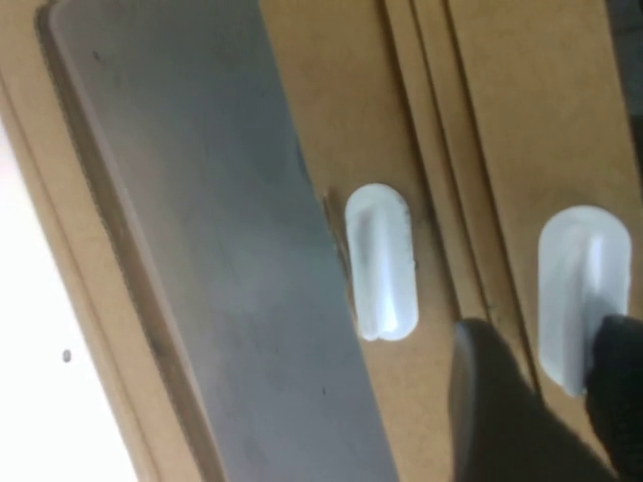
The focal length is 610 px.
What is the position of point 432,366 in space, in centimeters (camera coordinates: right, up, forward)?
(2.9, -2.9, 14.8)

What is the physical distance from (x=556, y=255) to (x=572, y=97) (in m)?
0.03

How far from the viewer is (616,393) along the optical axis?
0.11m

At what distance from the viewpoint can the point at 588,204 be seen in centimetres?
11.9

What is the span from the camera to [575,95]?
0.382 ft

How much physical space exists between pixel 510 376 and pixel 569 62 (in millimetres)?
66

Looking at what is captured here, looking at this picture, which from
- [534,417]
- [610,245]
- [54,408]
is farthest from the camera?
[54,408]

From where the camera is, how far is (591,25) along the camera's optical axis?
11.3 cm

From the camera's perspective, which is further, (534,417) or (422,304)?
(422,304)

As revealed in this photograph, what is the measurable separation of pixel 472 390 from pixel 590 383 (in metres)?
0.06

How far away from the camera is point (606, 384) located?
0.359 feet

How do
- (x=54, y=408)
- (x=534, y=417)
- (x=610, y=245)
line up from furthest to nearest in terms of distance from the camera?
(x=54, y=408), (x=610, y=245), (x=534, y=417)

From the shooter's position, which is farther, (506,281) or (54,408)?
(54,408)

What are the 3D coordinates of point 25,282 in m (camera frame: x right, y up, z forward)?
(-0.100, -0.012, 0.214)

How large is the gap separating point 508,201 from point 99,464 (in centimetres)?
18.2

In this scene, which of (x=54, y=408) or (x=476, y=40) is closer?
(x=476, y=40)

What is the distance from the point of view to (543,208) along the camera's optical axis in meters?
0.12

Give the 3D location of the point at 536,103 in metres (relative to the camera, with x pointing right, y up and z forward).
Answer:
(0.043, 0.028, 0.119)

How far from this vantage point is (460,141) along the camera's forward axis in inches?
5.04

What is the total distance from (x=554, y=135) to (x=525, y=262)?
0.03m

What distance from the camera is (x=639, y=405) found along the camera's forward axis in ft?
0.33

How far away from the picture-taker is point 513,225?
12.6 centimetres

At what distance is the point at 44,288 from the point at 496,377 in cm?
18.4
